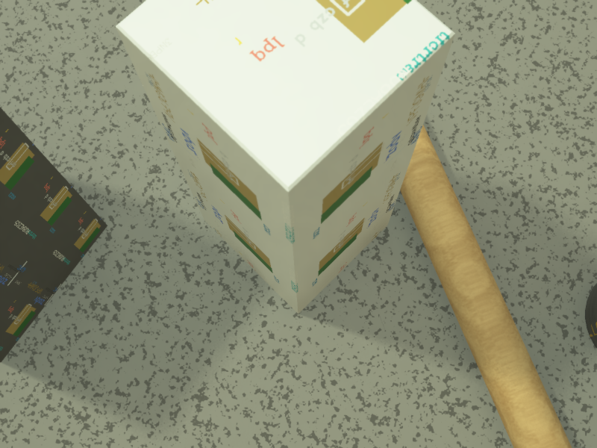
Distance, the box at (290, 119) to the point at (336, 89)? 1.5 centimeters
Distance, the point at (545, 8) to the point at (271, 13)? 27.7 centimeters
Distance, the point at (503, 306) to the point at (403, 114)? 16.8 centimeters
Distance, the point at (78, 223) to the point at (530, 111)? 24.4 centimeters
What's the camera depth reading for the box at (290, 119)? 21.9 centimeters
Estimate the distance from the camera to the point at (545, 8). 45.5 centimeters
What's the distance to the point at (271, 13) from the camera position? 22.8 centimeters
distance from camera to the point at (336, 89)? 22.1 centimeters
